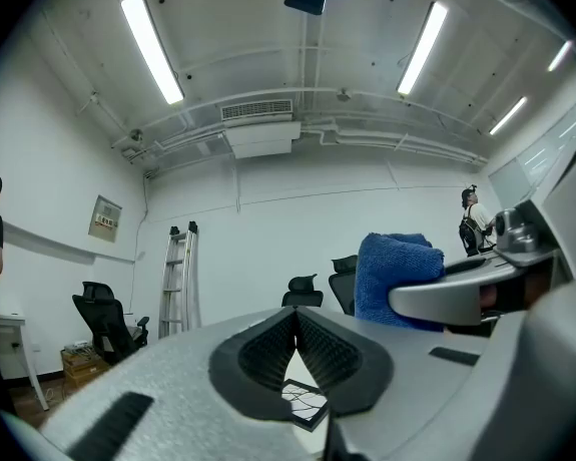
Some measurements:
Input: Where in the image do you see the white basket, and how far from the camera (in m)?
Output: This image doesn't seem to have a white basket in it.
Input: Point to the cloth, then give the depth in m.
Output: (x=396, y=277), 0.10 meters
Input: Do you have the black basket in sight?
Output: No.
